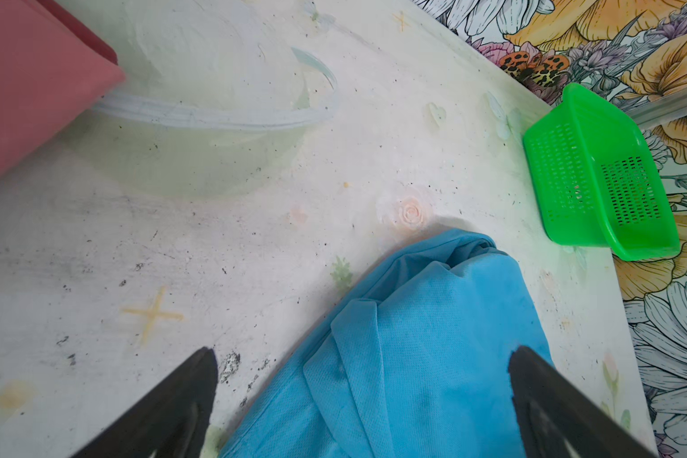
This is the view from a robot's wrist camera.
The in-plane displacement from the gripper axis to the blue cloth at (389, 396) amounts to 2.0 centimetres right and 13.4 centimetres down.
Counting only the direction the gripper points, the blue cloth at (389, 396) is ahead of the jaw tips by 7.4 centimetres.
